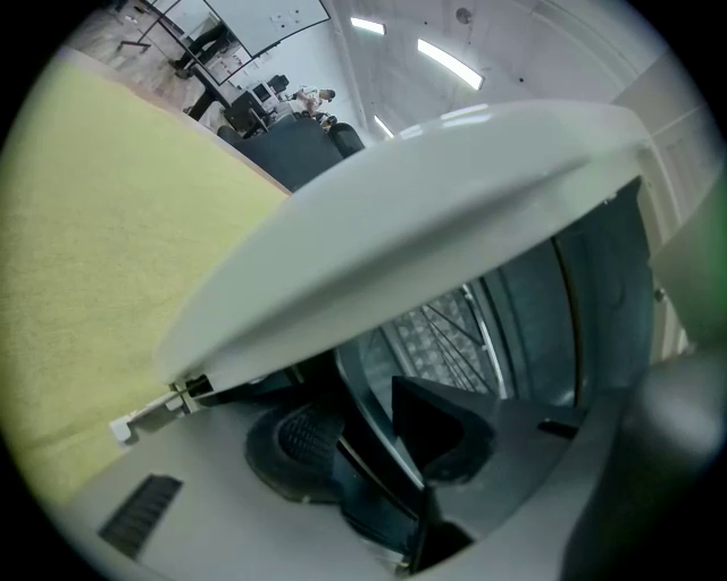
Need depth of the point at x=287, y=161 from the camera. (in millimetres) 633 mm
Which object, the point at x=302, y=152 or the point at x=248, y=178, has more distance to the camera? the point at x=302, y=152
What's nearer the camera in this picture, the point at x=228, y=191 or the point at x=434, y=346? the point at x=228, y=191
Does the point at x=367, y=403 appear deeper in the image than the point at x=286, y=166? no
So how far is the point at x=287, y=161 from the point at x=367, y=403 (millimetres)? 928 mm
